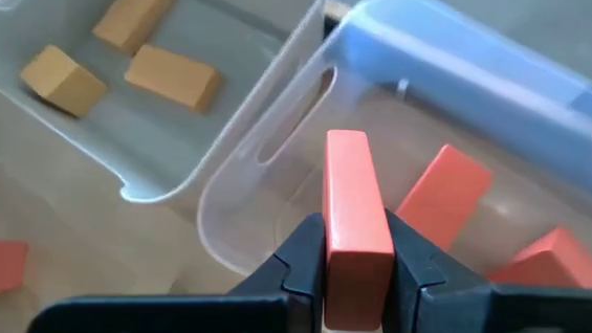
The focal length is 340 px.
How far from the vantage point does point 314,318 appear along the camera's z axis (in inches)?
2.70

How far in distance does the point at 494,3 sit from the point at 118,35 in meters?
0.264

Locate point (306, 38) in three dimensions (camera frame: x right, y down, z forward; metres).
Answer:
(0.005, -0.058, 0.153)

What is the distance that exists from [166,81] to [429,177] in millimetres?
176

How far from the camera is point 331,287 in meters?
0.078

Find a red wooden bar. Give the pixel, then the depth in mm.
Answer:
(353,224), 82 mm

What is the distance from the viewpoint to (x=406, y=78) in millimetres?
189

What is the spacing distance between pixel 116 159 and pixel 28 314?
0.107 metres

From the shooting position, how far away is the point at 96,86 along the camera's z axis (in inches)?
9.68

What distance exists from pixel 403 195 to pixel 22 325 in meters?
0.244

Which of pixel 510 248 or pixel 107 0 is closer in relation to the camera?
pixel 510 248

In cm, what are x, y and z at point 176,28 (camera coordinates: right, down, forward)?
(-8.8, -10.2, 25.6)

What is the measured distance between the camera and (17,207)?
0.239m

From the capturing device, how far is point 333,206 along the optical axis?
3.51 inches

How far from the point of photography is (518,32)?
22.2cm

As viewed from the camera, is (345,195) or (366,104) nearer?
(345,195)

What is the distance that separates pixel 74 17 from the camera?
250 mm

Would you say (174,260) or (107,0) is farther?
(107,0)
